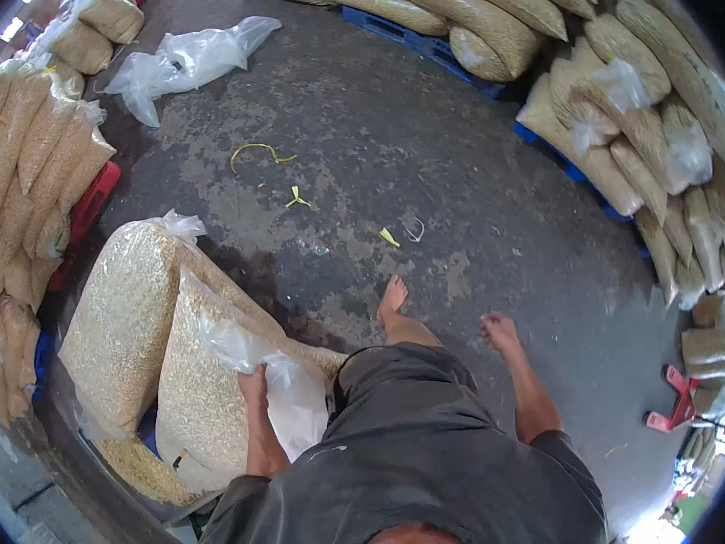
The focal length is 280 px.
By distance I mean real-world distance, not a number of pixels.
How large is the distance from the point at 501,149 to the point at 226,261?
1.672 m

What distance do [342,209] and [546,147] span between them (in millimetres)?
1407

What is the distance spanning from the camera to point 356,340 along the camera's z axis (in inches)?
52.20

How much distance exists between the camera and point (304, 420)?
2.131 ft

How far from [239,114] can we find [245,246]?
809mm

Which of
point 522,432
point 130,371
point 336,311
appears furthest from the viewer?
point 336,311

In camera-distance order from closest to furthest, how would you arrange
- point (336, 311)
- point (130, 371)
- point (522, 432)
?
point (522, 432) → point (130, 371) → point (336, 311)

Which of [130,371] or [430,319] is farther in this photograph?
[430,319]

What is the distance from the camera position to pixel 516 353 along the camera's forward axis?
499 millimetres

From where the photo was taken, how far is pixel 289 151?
132.7 cm

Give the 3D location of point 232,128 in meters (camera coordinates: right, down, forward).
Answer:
(-0.739, -0.833, 1.327)

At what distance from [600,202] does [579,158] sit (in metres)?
0.543

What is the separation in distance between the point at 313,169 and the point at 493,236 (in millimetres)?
1005

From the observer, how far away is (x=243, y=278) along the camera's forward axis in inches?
51.95

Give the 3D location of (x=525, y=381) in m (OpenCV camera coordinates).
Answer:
(0.323, 0.213, 0.451)

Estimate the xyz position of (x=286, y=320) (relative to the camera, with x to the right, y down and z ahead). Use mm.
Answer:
(-372, 236, 1320)

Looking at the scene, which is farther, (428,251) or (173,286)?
(428,251)

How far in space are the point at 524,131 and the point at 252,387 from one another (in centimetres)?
191.8

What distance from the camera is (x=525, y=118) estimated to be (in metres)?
1.118

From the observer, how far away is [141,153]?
4.264 feet

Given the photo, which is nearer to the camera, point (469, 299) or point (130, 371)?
point (130, 371)

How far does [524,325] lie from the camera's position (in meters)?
1.363

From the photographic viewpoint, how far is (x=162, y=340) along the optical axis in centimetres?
79.8
